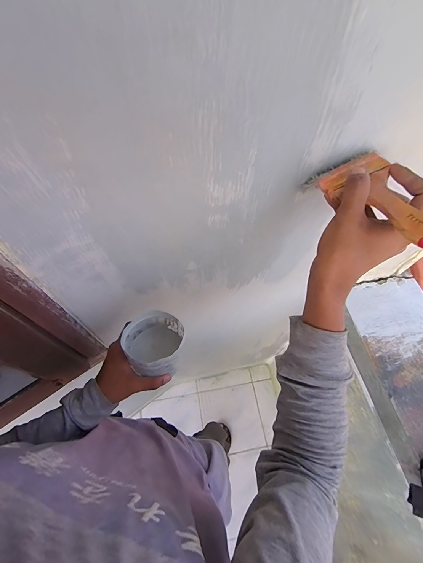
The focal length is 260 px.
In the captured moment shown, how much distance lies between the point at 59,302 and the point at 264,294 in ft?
1.464

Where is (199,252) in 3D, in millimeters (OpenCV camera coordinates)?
(-20, -47, 423)

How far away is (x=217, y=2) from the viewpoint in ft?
0.584

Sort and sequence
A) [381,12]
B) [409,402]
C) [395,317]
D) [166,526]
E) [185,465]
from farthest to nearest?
[395,317]
[409,402]
[185,465]
[166,526]
[381,12]

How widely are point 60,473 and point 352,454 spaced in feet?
2.697

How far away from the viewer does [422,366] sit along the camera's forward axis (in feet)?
1.933

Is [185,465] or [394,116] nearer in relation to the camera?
[394,116]

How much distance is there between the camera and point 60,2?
16.4cm

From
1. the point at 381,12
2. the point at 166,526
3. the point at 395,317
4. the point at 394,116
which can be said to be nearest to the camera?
the point at 381,12

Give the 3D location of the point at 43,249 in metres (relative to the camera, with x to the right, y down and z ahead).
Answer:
(-0.197, -0.037, 0.310)

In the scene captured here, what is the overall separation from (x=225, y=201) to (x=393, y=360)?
1.778ft

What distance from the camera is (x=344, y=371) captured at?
283 mm

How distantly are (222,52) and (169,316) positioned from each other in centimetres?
33.4

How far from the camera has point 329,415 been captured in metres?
0.290

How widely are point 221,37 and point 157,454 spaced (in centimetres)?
49.5

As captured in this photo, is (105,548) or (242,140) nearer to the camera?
(105,548)

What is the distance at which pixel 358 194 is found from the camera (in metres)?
0.252

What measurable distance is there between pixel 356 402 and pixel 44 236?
0.833 metres

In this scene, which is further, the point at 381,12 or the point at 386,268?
the point at 386,268

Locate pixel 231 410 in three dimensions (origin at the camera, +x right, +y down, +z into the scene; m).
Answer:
(0.106, 0.669, 1.371)

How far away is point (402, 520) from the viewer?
635mm

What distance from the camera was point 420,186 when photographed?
0.251 m

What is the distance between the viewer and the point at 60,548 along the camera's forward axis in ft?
0.641
